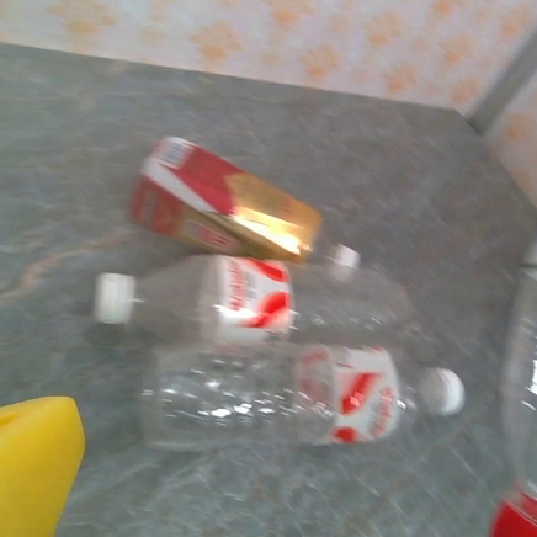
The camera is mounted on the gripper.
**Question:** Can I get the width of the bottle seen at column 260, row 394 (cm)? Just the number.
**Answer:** 5.9

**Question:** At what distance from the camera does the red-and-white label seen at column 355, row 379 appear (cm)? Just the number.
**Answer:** 30.5

